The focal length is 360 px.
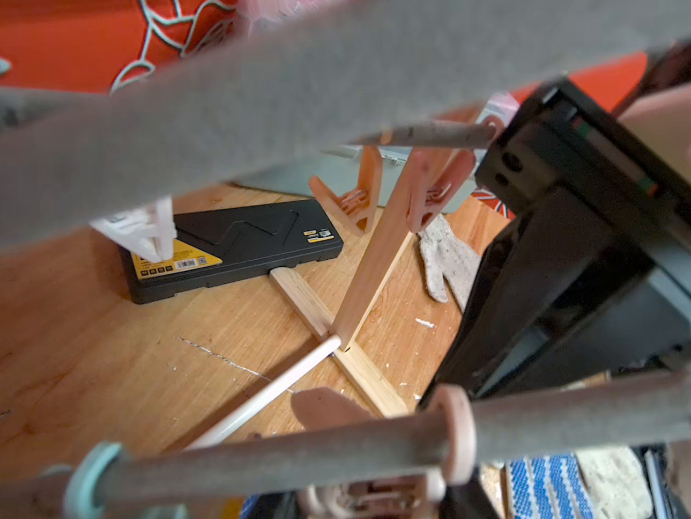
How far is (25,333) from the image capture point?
0.326 meters

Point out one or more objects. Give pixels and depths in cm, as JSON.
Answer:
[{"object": "black case", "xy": [231, 244], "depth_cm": 42.6}]

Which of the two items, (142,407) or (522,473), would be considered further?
(522,473)

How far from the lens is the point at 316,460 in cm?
6.8

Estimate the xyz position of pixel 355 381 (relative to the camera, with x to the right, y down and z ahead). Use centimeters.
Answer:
(1.2, 12.2, 38.9)

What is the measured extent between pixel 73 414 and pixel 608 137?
38.3 cm

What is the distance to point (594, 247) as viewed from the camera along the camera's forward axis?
9.9cm

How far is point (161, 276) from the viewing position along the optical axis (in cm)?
37.0

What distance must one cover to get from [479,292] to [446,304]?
0.421 metres

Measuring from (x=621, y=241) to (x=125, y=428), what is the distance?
35.6 cm

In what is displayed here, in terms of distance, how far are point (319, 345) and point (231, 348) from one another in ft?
0.291

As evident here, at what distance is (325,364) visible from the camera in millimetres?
400

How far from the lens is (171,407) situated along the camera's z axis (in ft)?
1.070

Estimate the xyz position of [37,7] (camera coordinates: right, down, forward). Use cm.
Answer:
(-26.3, -20.3, 32.4)

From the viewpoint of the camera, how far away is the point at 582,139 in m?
0.101

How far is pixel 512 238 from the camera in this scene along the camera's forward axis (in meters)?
0.107

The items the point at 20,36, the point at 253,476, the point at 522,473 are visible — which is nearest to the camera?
the point at 253,476

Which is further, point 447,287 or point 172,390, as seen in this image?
point 447,287
